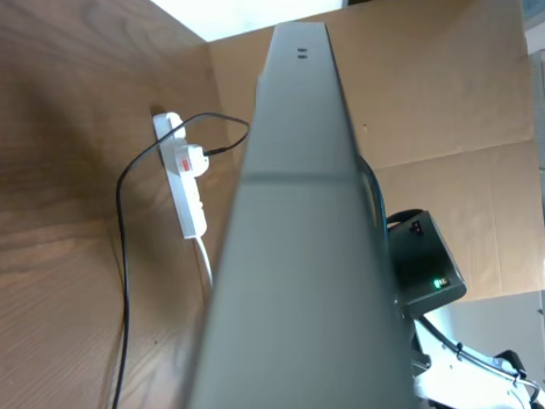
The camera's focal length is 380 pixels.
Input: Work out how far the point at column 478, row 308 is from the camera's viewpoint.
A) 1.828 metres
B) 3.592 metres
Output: B) 3.592 metres
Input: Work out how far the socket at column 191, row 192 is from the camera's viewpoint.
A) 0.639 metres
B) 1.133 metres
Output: A) 0.639 metres
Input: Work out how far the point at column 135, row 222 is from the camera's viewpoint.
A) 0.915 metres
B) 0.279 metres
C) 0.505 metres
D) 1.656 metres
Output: C) 0.505 metres
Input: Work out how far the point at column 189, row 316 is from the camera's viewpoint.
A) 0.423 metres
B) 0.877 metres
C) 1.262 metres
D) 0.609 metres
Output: D) 0.609 metres
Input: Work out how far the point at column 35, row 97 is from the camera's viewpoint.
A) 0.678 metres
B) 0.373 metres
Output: B) 0.373 metres
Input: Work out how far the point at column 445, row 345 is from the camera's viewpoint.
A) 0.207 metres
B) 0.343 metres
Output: B) 0.343 metres
